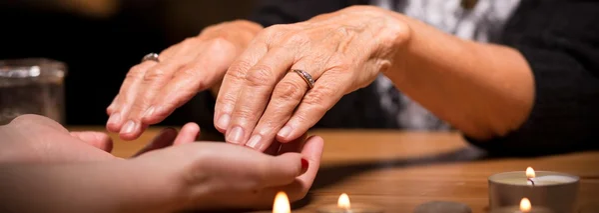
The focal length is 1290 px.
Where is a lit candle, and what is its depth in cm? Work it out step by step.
Location: (533, 178)
Endpoints: (489, 178), (577, 178)
Size in the image = 577 - 489 = 88 px
Actual size ≈ 5.6 cm
Distance from the camera = focal length * actual size / size in the image = 1290 * 5.6 / 88 = 82.1 cm
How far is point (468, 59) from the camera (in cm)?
106.4
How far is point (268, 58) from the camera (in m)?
0.896
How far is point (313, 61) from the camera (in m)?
0.907
